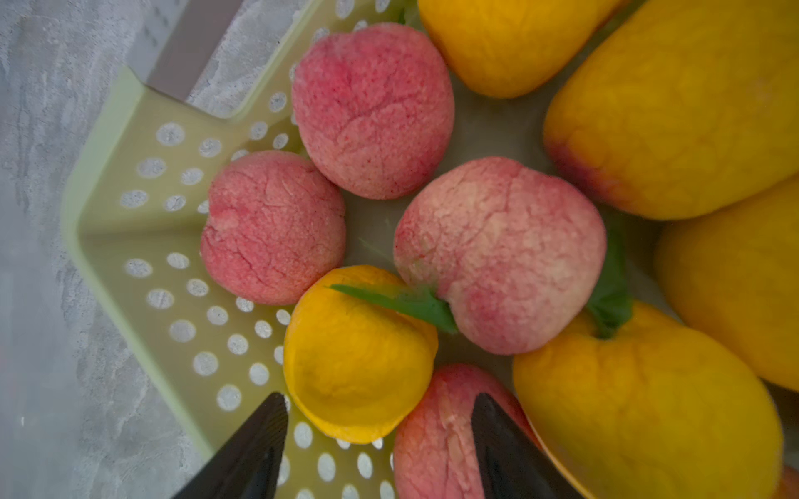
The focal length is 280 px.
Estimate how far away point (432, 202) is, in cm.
9.4
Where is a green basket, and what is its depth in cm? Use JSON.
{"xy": [142, 225], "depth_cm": 11.5}
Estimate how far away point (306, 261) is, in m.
0.118
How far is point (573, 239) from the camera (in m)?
0.081
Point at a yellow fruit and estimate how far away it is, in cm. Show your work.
Location: (359, 354)
Endpoints: (301, 299), (415, 407)
Size in the image = √((415 − 301)² + (407 − 299)²) = 157 px
Real size ≈ 5.8 cm
Distance = focal length × real size ÷ size in the image = 280 × 5.8 ÷ 157 = 10.3 cm
